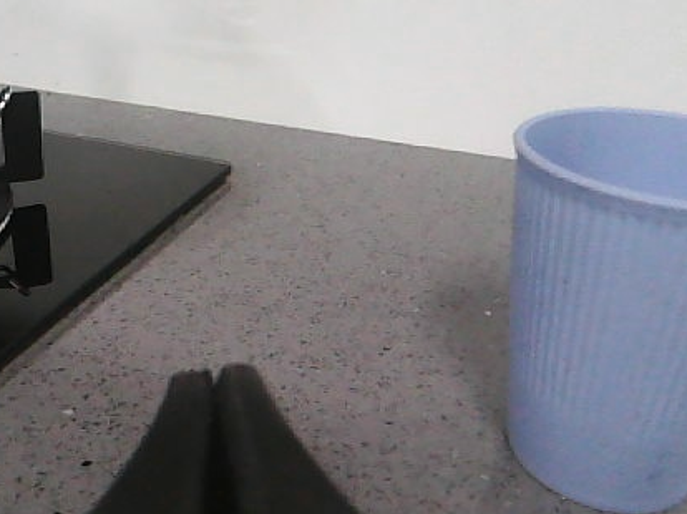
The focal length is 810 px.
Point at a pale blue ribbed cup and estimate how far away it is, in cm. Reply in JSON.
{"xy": [628, 373], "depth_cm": 22.2}
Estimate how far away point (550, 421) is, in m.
0.240
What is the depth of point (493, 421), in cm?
28.7
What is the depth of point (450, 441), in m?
0.277
